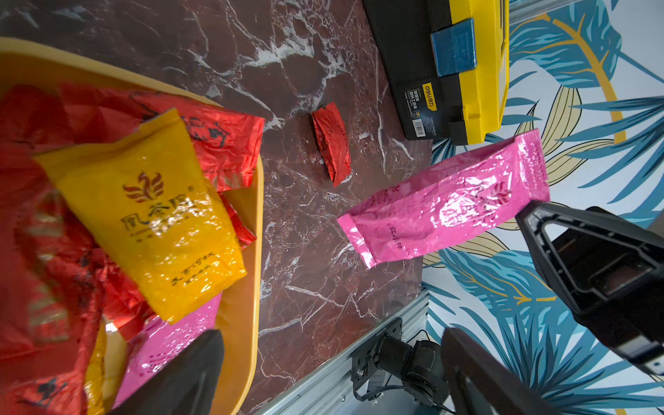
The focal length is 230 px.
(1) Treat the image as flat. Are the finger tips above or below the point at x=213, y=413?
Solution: Above.
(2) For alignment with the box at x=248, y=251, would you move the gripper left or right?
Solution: left
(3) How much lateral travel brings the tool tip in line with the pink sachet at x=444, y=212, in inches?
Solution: right 3.1
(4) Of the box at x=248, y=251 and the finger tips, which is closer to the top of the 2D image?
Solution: The box at x=248, y=251.
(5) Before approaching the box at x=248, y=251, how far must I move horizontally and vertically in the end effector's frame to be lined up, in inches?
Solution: left 2.8; down 1.3
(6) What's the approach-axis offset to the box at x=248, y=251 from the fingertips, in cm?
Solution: 9.9
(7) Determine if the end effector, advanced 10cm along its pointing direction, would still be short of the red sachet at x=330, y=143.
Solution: Yes.
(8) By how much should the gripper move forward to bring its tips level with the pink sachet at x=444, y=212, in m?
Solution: 0.078
